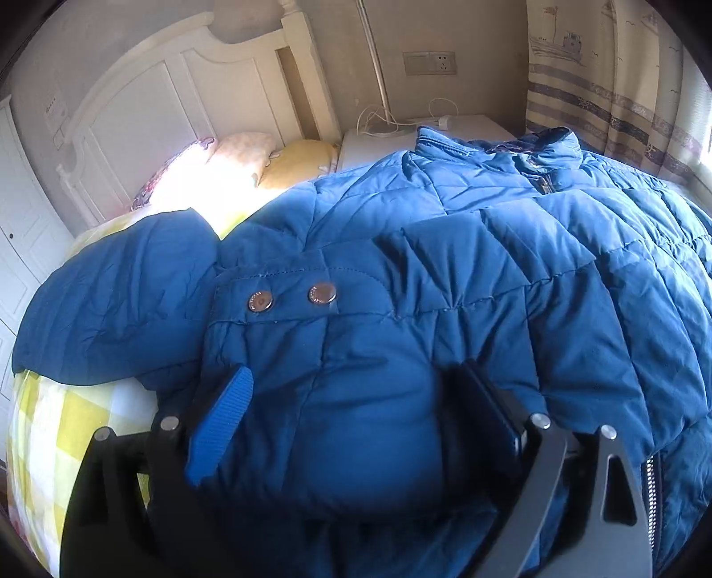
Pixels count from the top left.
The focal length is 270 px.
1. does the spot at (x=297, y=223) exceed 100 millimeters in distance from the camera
Yes.
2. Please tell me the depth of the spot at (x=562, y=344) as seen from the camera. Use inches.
3.6 inches.
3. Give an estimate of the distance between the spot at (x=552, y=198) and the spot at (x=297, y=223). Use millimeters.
186 millimeters.
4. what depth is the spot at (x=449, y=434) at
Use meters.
0.089 meters.
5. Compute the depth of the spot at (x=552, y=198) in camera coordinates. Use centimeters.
14.4 centimeters.
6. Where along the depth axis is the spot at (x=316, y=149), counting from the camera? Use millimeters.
745 millimeters.
